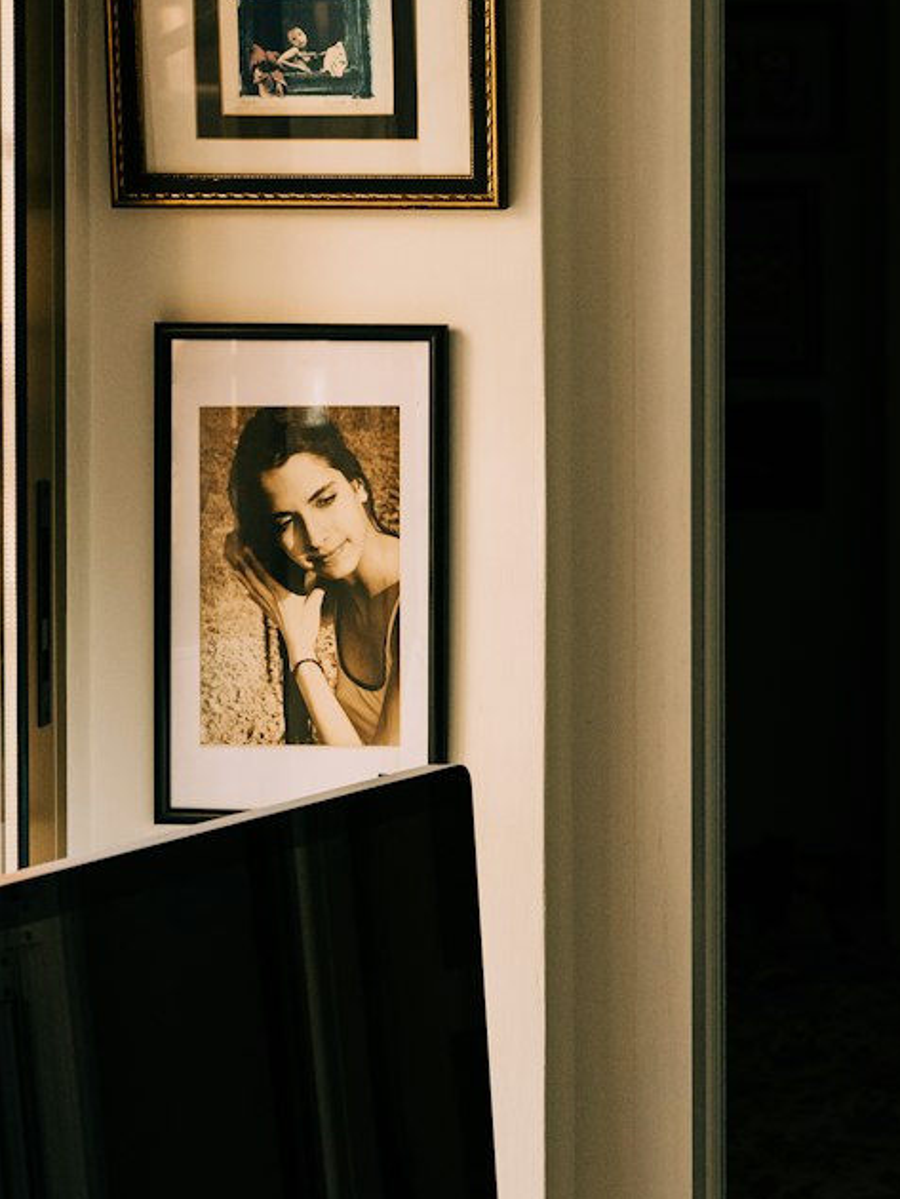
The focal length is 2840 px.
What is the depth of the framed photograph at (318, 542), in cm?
224.8
